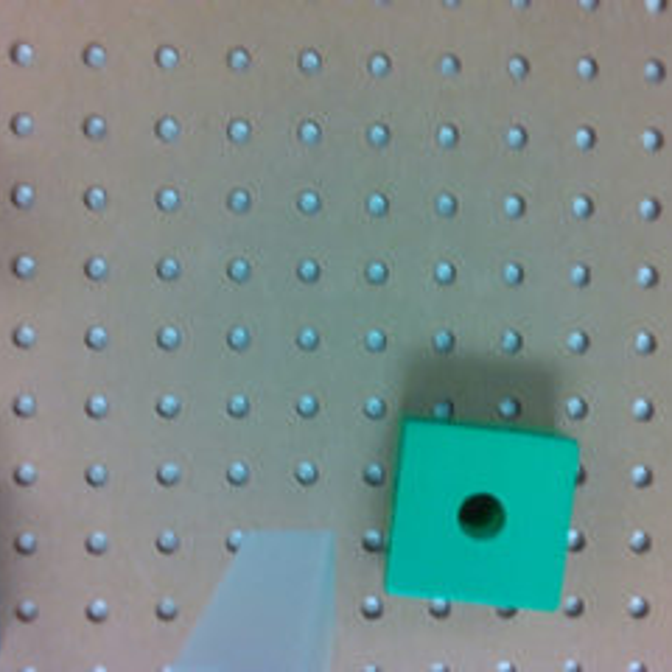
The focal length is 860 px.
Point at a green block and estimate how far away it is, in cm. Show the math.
Position in the image: (483, 491)
Edges: (392, 505), (570, 522)
Size in the image = sqrt((570 - 392)^2 + (522 - 505)^2) = 179 px
Actual size ≈ 6.1 cm
Depth = focal length * actual size / size in the image = 860 * 6.1 / 179 = 29.3 cm
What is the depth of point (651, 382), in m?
0.323
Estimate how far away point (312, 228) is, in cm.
31.3
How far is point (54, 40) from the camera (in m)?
0.305
